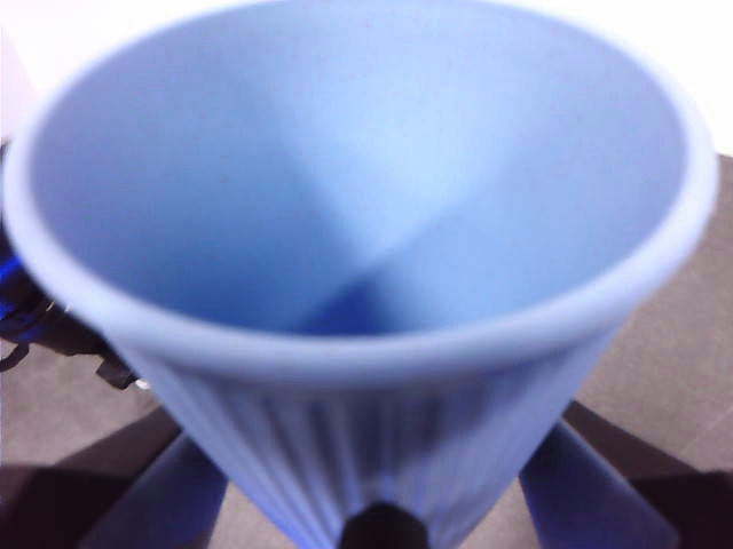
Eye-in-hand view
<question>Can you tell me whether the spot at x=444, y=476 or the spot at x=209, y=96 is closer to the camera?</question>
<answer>The spot at x=444, y=476 is the nearer one.</answer>
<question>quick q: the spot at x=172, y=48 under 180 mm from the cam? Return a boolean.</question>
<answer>True</answer>
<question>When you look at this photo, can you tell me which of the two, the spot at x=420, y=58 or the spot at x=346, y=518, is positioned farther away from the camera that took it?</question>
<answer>The spot at x=420, y=58 is the more distant one.</answer>
